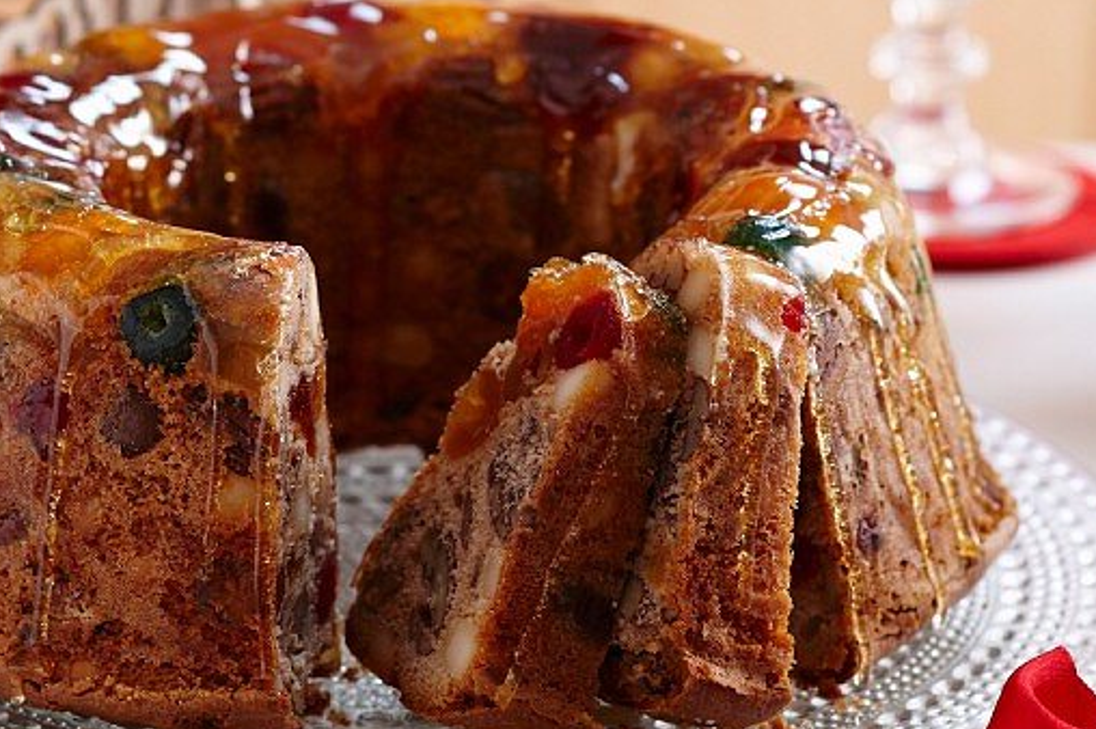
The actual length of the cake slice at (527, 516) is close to 3.7 in.
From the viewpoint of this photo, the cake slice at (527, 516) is 35.6 in away.
